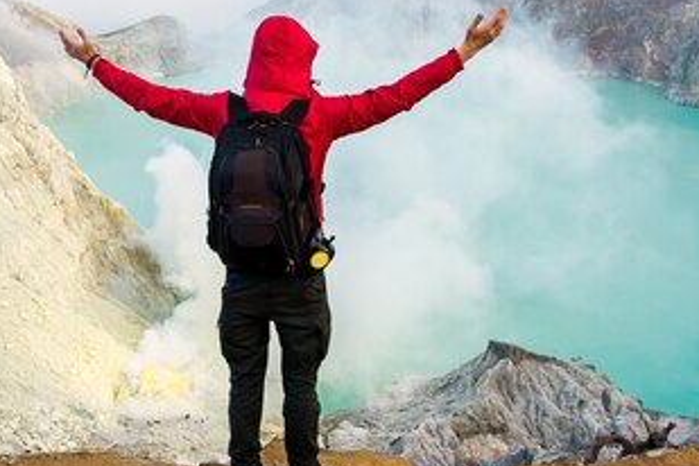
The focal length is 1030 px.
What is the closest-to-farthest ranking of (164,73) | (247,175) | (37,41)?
(247,175) → (37,41) → (164,73)

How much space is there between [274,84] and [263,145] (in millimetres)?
472

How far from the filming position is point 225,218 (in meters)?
5.95

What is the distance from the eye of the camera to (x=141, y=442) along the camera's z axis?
18.1 m

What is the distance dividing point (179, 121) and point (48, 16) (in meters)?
66.7

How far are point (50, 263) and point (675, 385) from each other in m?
18.2

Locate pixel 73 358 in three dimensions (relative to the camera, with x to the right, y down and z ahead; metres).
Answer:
(-5.88, 2.69, 21.65)

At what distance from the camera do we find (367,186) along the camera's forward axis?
47.5 m

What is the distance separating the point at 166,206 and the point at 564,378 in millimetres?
15728

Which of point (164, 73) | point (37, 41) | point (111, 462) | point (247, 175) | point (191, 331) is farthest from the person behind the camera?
point (164, 73)

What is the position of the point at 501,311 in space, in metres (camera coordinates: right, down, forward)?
(4.91, 2.52, 34.87)

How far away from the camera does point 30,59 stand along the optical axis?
6300 centimetres

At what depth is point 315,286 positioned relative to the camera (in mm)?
6397

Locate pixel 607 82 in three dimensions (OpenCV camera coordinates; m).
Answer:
(19.62, -11.62, 80.91)

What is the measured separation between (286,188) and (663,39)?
78990 mm

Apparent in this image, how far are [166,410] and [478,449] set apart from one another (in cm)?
650

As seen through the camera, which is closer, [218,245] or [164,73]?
[218,245]

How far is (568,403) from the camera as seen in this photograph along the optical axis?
2185 centimetres

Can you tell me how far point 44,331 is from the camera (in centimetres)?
2126

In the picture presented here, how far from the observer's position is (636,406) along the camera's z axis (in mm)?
22426

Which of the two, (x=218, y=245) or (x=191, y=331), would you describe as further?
(x=191, y=331)

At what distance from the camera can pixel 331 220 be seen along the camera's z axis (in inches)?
1619

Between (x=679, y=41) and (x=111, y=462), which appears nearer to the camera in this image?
(x=111, y=462)
